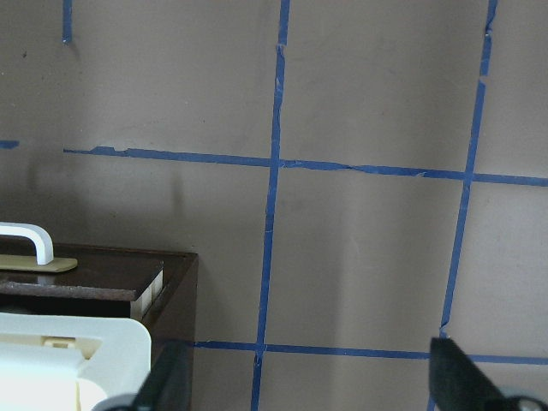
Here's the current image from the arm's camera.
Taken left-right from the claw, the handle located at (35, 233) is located 9.1 inches to the left.
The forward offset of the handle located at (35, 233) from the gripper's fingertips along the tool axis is 8.0 inches.
